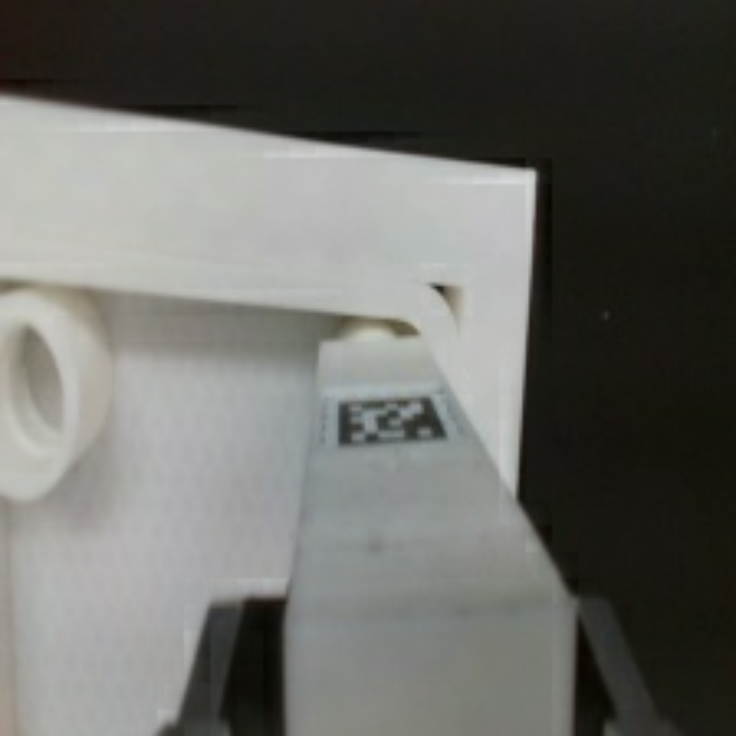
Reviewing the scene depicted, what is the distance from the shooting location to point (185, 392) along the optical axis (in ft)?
0.587

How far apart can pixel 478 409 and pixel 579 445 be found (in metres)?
0.057

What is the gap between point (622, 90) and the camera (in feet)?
0.595

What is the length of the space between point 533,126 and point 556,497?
3.04 inches

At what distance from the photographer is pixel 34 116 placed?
5.61 inches

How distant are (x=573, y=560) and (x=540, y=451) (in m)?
0.028

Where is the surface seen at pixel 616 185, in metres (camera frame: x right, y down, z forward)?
(0.086, -0.035, 0.185)

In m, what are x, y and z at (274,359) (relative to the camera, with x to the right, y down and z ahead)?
(-0.034, 0.000, 0.180)

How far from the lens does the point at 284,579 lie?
7.41 inches

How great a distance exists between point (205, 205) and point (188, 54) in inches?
1.56

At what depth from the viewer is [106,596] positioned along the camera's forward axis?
184mm

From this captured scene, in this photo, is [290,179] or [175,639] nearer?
[290,179]

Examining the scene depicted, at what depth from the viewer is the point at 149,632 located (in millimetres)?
187

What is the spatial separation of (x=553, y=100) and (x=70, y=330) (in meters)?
0.160

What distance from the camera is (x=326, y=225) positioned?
151mm

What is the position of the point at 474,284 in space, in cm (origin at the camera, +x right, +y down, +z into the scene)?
(3.1, -1.3, 15.6)

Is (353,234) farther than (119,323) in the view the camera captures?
No

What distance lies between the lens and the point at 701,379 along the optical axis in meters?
0.194

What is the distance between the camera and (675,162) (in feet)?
0.608

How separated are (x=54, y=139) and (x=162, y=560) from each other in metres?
0.085

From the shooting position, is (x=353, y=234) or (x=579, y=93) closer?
(x=353, y=234)
